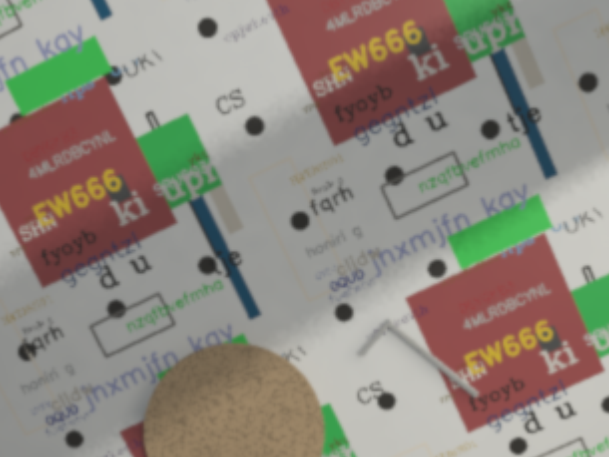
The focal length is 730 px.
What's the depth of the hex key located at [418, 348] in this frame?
The depth is 35.0 cm.
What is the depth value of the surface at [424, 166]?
Roughly 34.6 cm from the viewpoint.
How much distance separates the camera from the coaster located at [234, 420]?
Approximately 35.0 cm.
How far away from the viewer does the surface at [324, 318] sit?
Depth: 35.1 cm.
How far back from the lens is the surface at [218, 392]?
34.8 cm or so.
